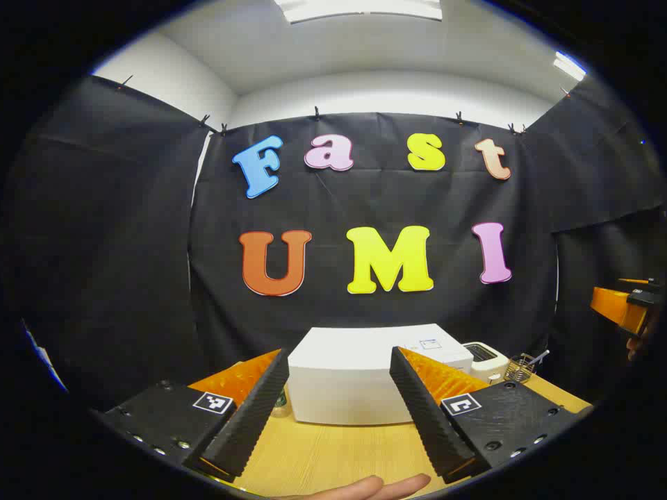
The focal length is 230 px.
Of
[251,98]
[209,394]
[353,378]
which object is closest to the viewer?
[209,394]

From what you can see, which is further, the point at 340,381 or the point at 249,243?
the point at 249,243

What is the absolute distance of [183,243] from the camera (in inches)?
31.17

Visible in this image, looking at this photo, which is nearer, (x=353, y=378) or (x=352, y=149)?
(x=353, y=378)

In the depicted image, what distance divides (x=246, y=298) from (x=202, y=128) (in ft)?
3.319

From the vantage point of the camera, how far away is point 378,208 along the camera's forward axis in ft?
2.768

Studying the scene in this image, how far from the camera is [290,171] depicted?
0.889 metres

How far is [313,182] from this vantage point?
0.875 meters

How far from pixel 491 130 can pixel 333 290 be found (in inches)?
50.92

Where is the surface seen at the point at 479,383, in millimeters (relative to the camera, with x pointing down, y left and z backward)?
(79, -75, -76)

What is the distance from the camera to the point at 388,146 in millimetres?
875

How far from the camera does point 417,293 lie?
783mm

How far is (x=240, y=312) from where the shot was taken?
0.814m

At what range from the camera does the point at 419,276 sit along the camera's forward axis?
0.793 metres

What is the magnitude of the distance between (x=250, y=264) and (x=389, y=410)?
2.427ft

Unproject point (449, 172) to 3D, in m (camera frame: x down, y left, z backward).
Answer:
(-0.395, -0.509, -0.836)

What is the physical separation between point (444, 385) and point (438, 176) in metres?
0.953

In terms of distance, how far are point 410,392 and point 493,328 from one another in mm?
912

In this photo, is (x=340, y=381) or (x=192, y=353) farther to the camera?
(x=192, y=353)

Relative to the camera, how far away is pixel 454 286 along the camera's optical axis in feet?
2.483

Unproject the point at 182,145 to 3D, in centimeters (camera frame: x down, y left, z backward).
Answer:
(-55.5, 71.6, -74.9)

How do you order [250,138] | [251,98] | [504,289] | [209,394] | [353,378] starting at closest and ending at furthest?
[209,394] → [353,378] → [504,289] → [250,138] → [251,98]

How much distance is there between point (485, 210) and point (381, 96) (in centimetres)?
91.5
